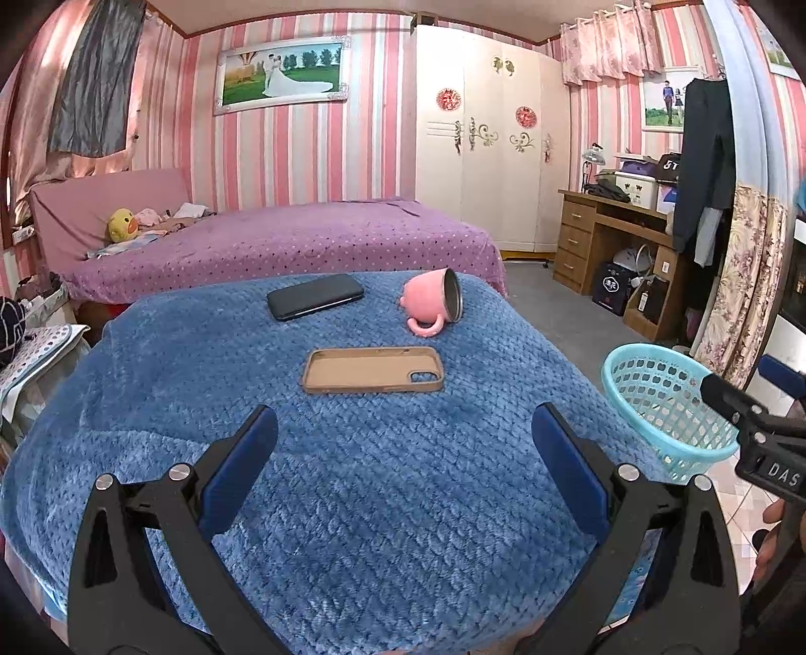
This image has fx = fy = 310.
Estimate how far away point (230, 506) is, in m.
0.07
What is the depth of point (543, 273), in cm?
247.1
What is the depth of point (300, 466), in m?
0.22
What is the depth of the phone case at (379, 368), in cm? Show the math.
True span ~ 15.7 cm
Endpoints: (303, 370), (442, 368)
Apparent span = sqrt((442 - 303)**2 + (370 - 368)**2) = 139 px
Depth = focal length * true span / apparent span = 310 * 15.7 / 139 = 35.0 cm
